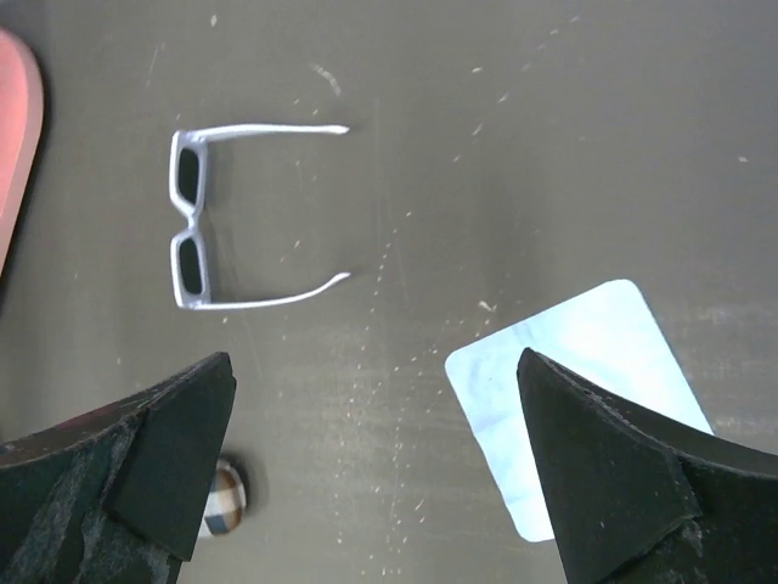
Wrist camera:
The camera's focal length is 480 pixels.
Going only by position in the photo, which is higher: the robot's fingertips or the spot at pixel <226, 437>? The robot's fingertips are higher in the photo.
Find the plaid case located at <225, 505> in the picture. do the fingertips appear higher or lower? In the picture, the fingertips appear higher than the plaid case located at <225, 505>.
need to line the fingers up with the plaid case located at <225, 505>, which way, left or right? Left, no doubt.
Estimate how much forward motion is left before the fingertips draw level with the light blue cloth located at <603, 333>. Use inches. 3.7 inches along the approach axis.
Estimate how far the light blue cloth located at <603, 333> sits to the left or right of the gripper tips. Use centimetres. Maybe 14.0 centimetres right.
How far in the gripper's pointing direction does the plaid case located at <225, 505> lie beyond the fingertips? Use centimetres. That'd be 3.6 centimetres.
